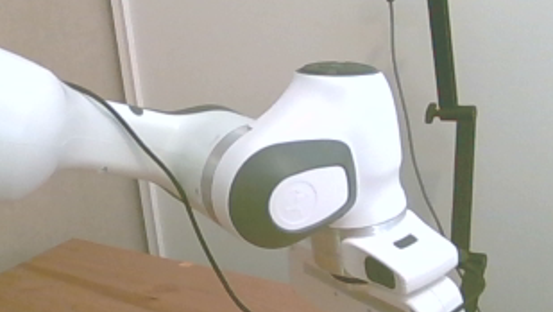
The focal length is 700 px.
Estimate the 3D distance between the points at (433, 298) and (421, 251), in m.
0.037
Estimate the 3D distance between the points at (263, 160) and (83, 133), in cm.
14.5
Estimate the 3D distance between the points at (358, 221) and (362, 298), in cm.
9.0
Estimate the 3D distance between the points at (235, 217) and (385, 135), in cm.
14.1
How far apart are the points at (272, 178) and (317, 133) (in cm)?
5.7
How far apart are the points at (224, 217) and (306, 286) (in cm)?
20.1
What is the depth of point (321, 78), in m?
0.551
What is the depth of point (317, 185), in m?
0.528
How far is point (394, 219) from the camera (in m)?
0.584
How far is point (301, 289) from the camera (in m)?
0.715
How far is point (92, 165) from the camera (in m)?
0.580
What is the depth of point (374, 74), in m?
0.555
